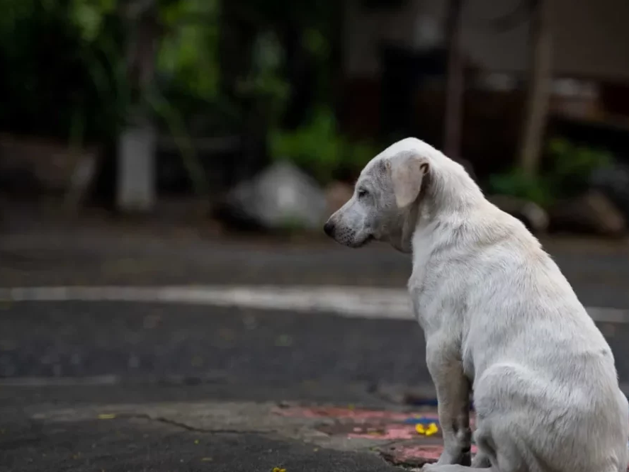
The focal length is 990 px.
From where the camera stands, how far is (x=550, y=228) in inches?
623

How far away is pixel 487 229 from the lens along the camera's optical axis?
3.83 meters

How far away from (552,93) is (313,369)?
13755 millimetres

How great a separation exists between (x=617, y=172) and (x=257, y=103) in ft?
22.0

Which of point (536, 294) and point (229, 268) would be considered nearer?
point (536, 294)

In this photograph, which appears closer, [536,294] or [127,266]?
[536,294]

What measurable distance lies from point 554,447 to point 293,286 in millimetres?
7754

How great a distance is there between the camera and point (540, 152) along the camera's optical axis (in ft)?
59.5

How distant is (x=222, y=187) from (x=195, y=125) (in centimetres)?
138

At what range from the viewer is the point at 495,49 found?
19949 millimetres

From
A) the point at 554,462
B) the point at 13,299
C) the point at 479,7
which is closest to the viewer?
the point at 554,462

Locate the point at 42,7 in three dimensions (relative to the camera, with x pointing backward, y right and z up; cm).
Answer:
(-1558, -426, 358)

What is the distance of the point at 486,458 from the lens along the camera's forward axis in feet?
12.4

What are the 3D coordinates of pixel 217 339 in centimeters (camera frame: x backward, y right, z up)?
(-811, -79, -85)

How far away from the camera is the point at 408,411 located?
18.9ft

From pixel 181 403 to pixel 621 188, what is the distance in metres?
12.6

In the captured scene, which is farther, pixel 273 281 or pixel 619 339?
pixel 273 281

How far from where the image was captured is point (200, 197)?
58.8 ft

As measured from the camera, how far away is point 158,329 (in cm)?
845

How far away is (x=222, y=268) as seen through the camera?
12.3m

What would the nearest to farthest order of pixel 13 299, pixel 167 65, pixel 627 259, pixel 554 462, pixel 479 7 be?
pixel 554 462 < pixel 13 299 < pixel 627 259 < pixel 479 7 < pixel 167 65

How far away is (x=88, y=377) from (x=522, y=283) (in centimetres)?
395

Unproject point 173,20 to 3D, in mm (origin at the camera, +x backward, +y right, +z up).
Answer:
(-18280, -2584, 3950)
